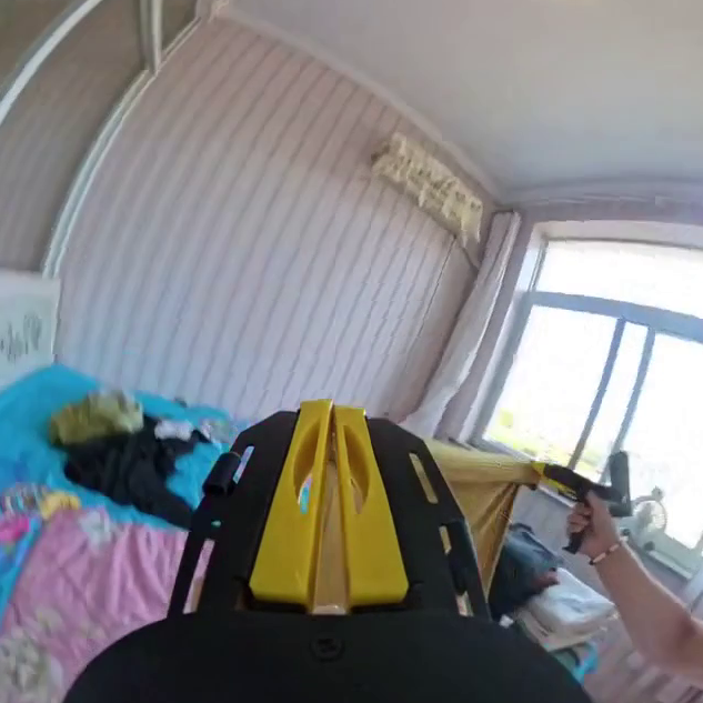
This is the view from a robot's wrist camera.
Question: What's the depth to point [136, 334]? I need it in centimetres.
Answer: 181.0

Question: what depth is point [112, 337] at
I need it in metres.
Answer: 1.736

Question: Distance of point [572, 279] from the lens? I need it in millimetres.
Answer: 2470

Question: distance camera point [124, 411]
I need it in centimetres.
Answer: 125.7

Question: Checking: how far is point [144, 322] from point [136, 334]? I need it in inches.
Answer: 4.1

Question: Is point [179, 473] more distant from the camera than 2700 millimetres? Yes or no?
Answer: no

